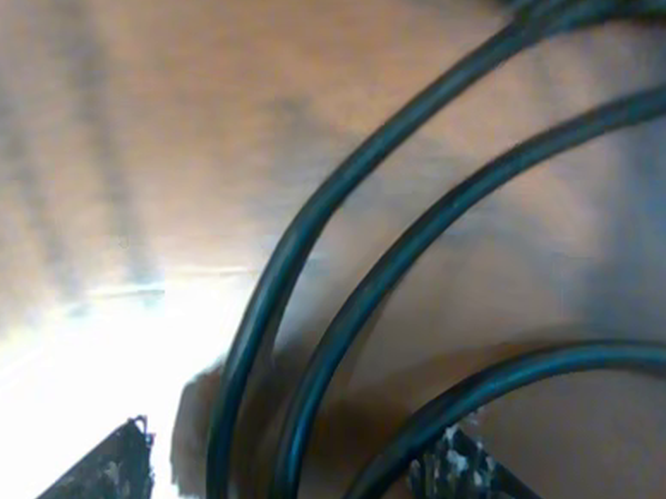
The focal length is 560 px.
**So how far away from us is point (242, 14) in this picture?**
4.1 in

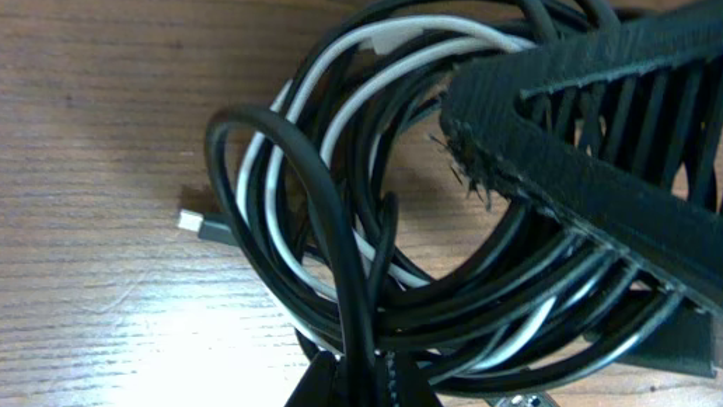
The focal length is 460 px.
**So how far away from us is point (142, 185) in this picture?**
6.1 in

